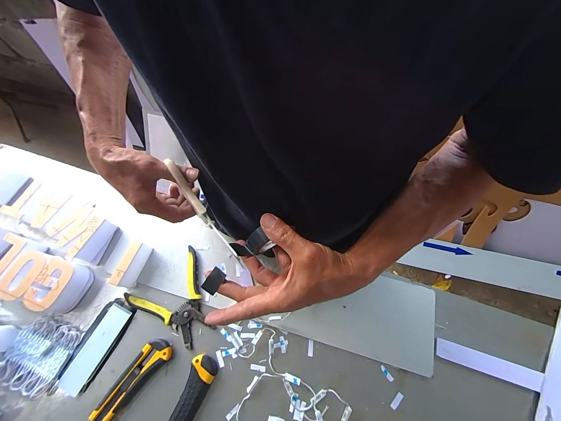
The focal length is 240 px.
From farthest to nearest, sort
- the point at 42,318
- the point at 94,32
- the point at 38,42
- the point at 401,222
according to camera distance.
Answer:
1. the point at 38,42
2. the point at 42,318
3. the point at 94,32
4. the point at 401,222

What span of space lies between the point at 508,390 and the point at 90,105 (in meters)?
0.733

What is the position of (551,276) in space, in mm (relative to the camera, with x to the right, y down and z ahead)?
(1259, 308, 1126)

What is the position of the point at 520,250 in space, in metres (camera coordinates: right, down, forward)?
(1.137, 0.188, 1.149)

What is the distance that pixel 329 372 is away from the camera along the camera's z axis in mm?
394

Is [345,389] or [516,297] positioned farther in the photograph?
[516,297]

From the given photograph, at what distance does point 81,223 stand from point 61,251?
0.099 metres

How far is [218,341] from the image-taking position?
1.363ft

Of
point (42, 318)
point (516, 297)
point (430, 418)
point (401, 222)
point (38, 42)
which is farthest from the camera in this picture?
point (38, 42)

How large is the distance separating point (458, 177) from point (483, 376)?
33.8 cm

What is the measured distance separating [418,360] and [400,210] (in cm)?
27.5

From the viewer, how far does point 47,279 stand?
421mm

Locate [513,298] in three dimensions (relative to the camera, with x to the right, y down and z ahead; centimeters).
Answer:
(108.3, 40.8, 112.8)

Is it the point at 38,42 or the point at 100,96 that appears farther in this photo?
the point at 38,42

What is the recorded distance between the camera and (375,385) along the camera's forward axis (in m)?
0.386

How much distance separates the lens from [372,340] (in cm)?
41.2

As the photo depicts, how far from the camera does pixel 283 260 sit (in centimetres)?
31.8

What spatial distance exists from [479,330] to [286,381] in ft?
1.096

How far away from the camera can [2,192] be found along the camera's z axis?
0.520m

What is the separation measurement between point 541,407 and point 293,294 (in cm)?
44.9

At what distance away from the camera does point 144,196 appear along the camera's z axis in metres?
0.312

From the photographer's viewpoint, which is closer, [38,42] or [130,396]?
[130,396]

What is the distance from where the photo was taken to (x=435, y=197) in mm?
286
